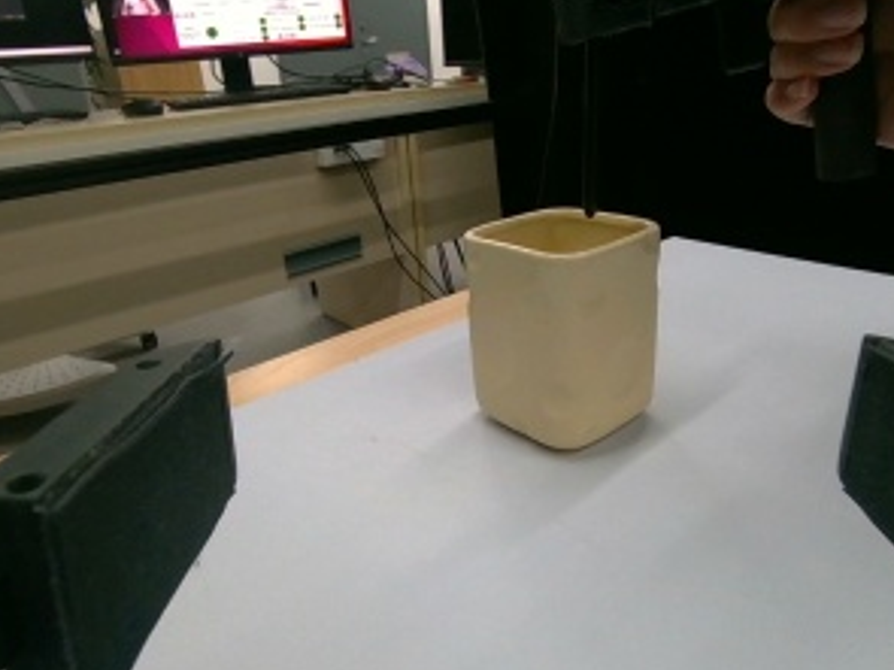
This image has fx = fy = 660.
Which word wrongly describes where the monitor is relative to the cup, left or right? right
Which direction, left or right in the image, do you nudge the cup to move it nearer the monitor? left
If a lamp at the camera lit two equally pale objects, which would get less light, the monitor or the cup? the monitor
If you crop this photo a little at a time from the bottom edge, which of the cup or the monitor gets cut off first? the cup
